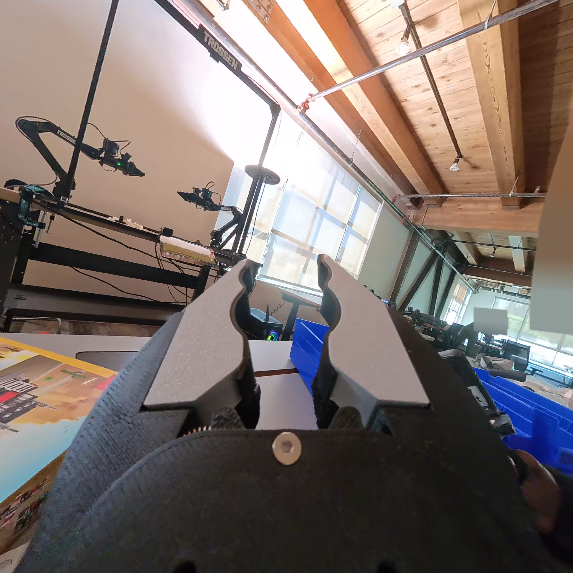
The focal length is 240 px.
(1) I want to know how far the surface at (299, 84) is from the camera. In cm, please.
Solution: about 271.8 cm
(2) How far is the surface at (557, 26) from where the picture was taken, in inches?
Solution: about 74.2 in
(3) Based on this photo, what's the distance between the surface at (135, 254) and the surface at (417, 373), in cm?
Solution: about 257.6 cm
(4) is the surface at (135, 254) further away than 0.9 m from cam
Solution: yes
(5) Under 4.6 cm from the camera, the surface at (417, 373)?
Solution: no
